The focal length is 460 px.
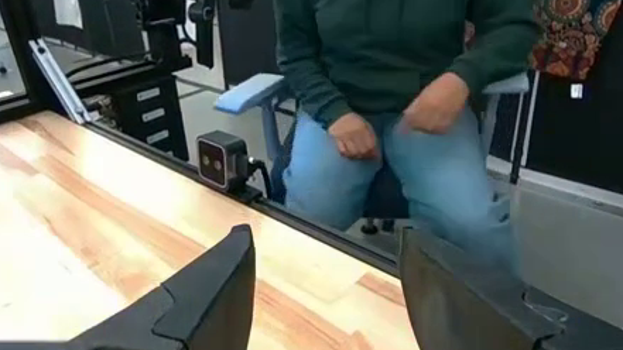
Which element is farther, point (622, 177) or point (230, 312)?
point (622, 177)

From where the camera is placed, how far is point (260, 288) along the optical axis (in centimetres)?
33.1

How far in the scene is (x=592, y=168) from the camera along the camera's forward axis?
2004 mm

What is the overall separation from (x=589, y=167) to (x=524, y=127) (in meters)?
0.307

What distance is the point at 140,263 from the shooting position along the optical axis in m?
0.359

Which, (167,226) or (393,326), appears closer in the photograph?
(393,326)

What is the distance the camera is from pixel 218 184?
17.39 inches

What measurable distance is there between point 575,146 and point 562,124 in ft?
0.351

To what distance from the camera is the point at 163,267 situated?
1.165 ft

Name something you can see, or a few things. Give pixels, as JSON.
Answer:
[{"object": "person", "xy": [399, 50]}]

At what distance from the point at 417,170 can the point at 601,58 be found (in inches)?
55.18

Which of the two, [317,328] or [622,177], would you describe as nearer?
[317,328]

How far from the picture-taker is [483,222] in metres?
0.780

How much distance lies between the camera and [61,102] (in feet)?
2.139

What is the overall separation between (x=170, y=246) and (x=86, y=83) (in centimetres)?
50.8

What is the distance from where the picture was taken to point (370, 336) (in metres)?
0.291

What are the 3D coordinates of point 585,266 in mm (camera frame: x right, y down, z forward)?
(973, 324, 1676)

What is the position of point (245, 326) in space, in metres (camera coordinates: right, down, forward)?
(-0.013, 0.030, 0.091)
